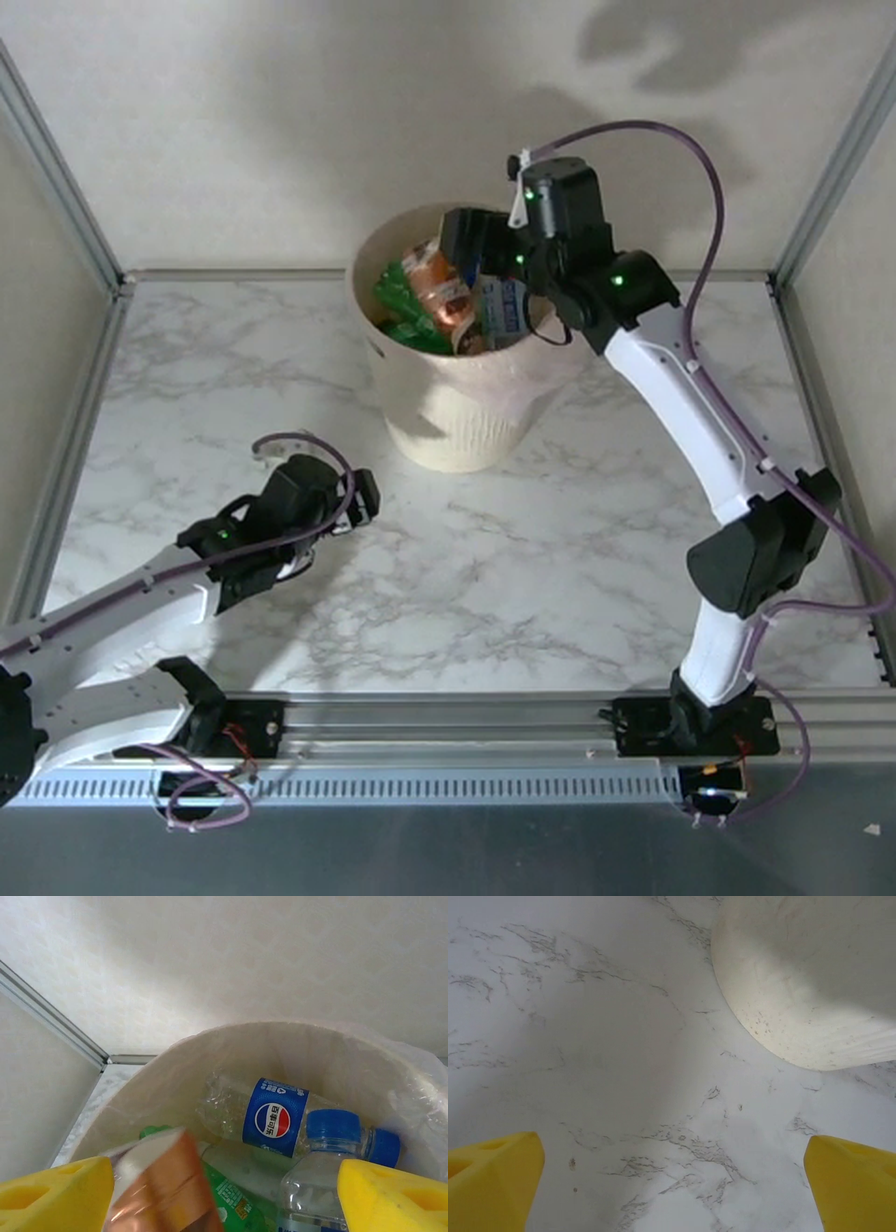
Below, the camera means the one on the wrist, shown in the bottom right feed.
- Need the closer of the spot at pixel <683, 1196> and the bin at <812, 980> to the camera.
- I'd say the bin at <812, 980>.
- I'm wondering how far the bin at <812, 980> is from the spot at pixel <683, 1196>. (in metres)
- They're about 0.169 m apart.
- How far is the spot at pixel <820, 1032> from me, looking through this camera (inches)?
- 7.7 in or so.
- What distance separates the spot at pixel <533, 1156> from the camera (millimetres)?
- Its depth is about 90 mm.
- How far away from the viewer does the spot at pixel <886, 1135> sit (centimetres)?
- Maybe 27.6 cm.
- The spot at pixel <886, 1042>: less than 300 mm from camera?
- yes
